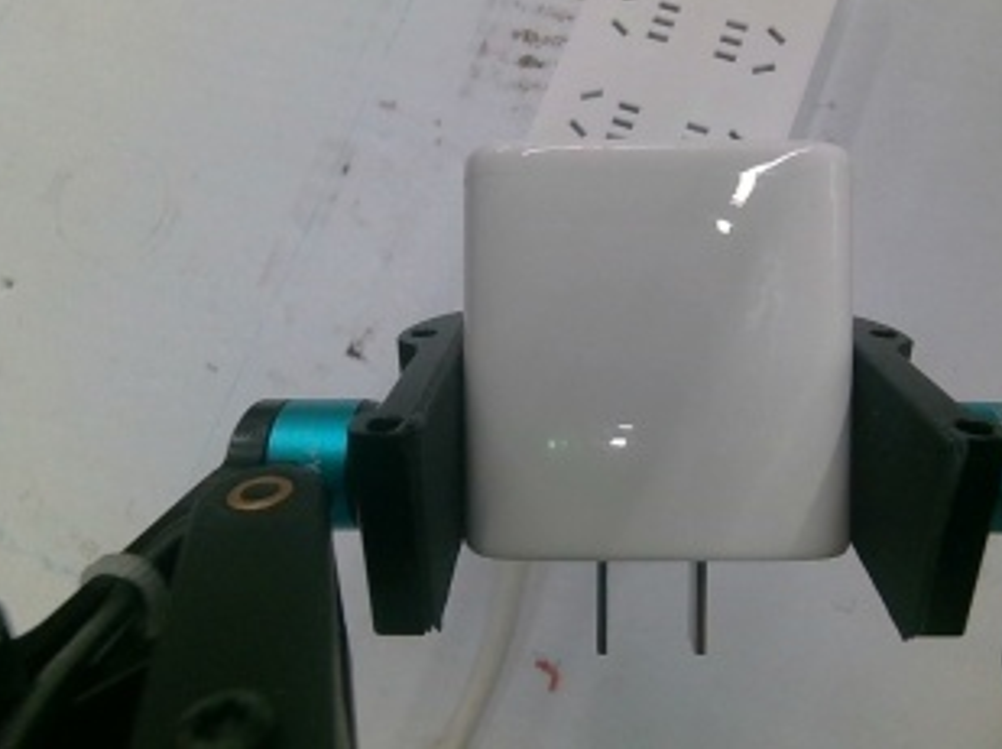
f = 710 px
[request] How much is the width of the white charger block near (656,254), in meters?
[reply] about 0.049 meters
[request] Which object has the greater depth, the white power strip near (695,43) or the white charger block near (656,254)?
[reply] the white power strip
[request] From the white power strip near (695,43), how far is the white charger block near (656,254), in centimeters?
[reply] about 19.3 centimeters
